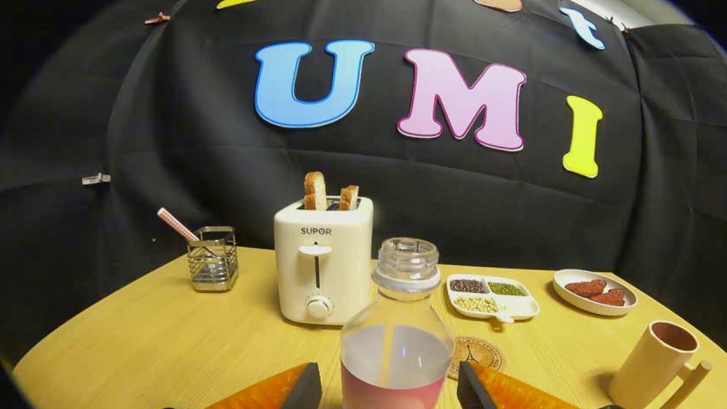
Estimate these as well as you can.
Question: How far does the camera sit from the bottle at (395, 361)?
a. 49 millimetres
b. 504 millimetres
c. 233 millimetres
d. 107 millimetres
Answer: d. 107 millimetres

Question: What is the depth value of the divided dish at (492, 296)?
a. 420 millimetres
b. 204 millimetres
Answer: a. 420 millimetres

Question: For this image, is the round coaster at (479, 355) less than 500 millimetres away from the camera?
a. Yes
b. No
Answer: a. Yes

